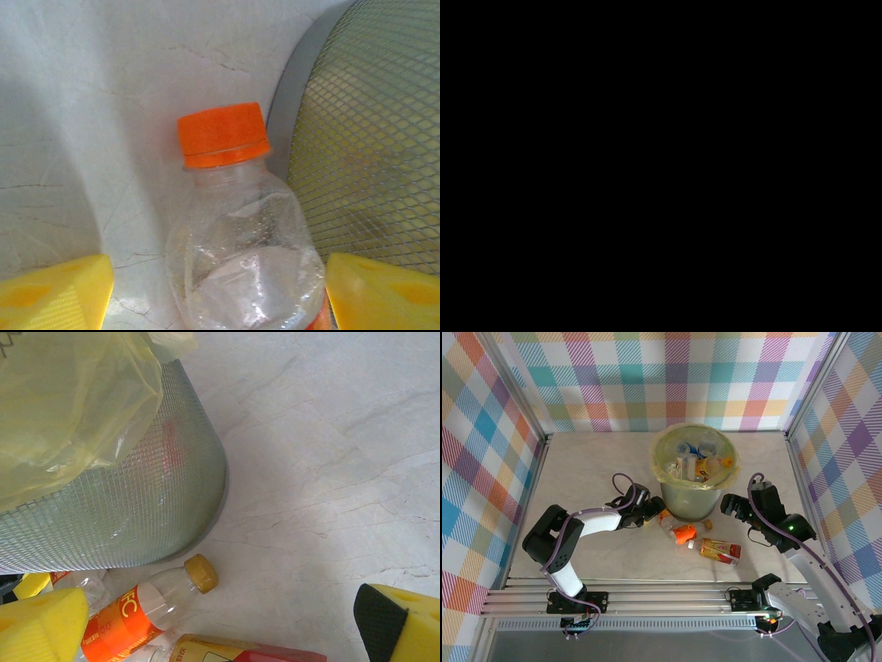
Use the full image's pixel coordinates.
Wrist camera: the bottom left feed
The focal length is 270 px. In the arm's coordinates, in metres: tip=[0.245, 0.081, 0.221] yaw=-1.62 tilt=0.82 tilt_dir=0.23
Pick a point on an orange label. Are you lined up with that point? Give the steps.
Orange label: at (130, 617)
Spot straight below the gripper: (279, 590)
Offset right in the image ≈ -0.141 m
Offset up in the image ≈ -0.025 m
Image right, in the arm's axes = (cos(yaw), sin(yaw)) = (cos(-1.62), sin(-1.62)) = (-0.049, -0.999)
Image up, in the arm's axes = (-sin(yaw), cos(yaw)) = (0.999, -0.049)
Move = offset right * image right + offset up * image up = -0.141 * (-0.049, -0.999) + (-0.025) * (0.999, -0.049) = (-0.018, 0.142) m
New position = tip + move = (0.245, 0.081) + (-0.018, 0.142) = (0.227, 0.223) m
Length of the move = sqrt((-0.018)^2 + 0.142^2) = 0.143 m
Lined up (within 0.02 m)? 0.143 >= 0.02, so no
